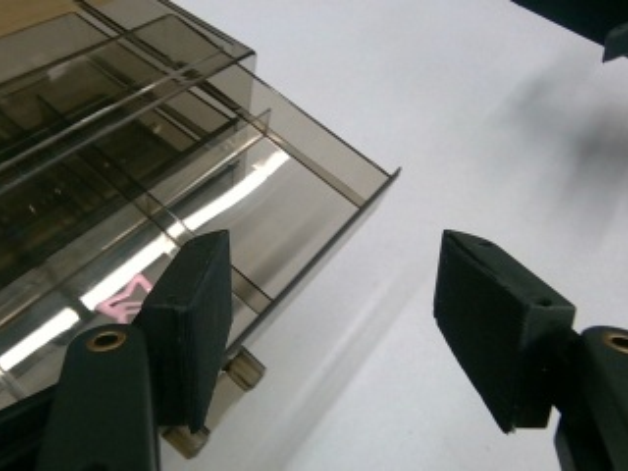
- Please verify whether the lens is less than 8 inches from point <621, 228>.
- No
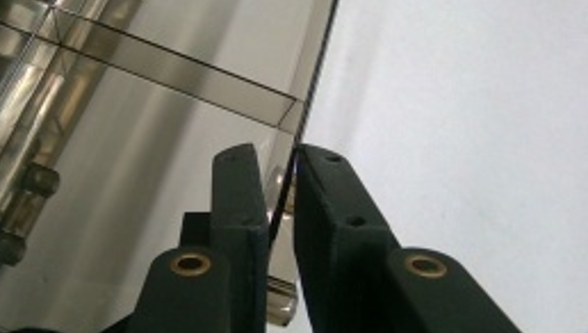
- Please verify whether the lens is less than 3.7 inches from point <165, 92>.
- No
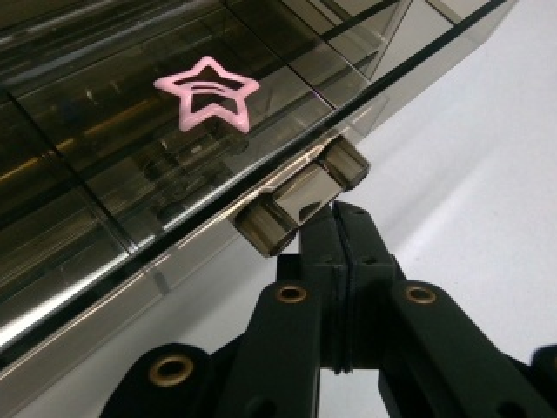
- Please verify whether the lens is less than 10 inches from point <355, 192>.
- Yes
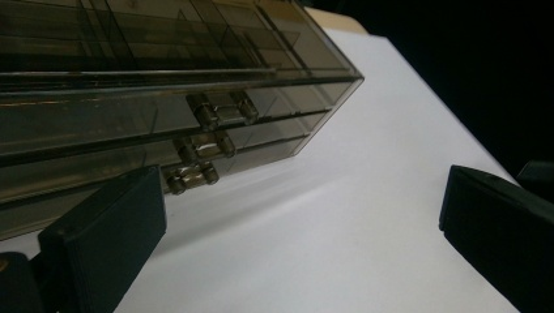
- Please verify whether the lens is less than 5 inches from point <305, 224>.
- No
